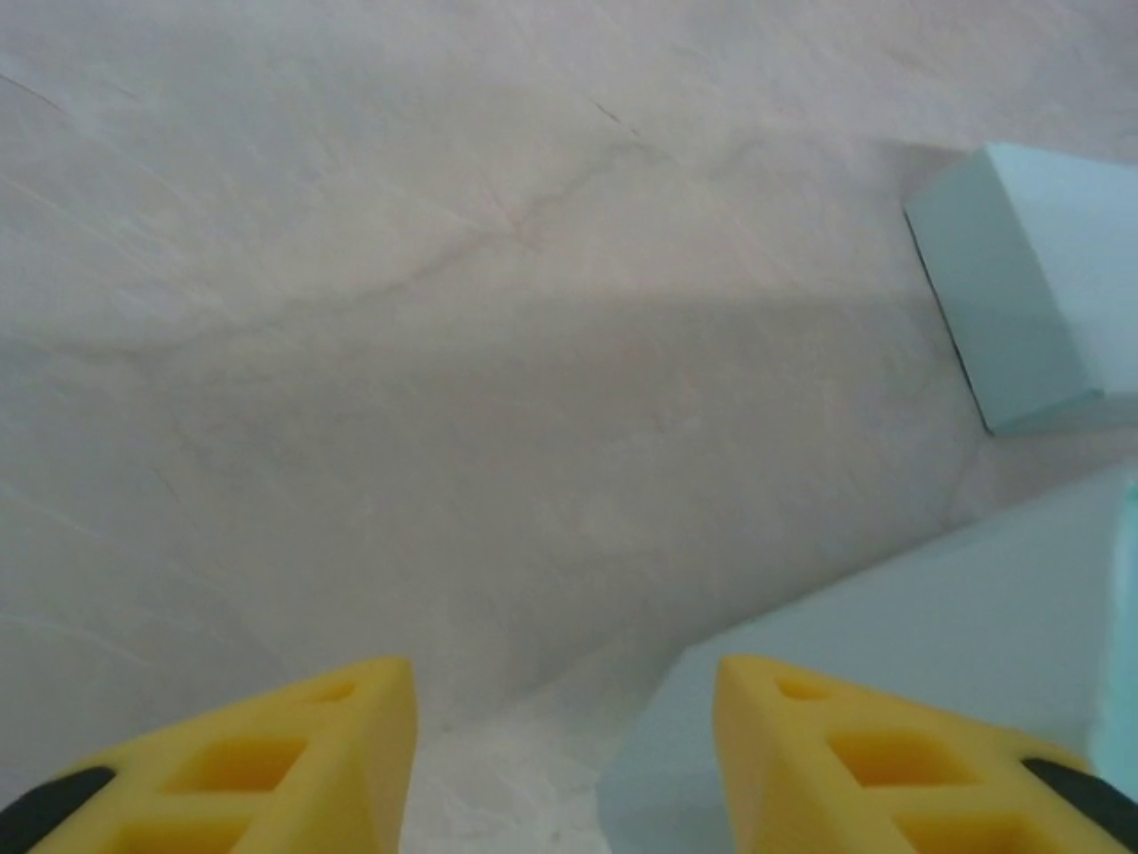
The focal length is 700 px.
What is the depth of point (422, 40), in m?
0.220
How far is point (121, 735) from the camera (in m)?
0.133
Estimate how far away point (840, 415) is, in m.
0.238
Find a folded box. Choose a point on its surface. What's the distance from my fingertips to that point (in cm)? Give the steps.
Where the fingertips would meet: at (564, 693), depth ~ 9.3 cm
Folded box: at (1032, 287), depth ~ 24.6 cm
Forward = object depth - fingertip depth = 24.6 - 9.3 = 15.3 cm
Right of the fingertips ~ 16.8 cm
Down from the fingertips ~ -8.6 cm
Total distance = sqrt(forward**2 + right**2 + down**2) = sqrt(15.3**2 + 16.8**2 + (-8.6)**2) = 24.3 cm
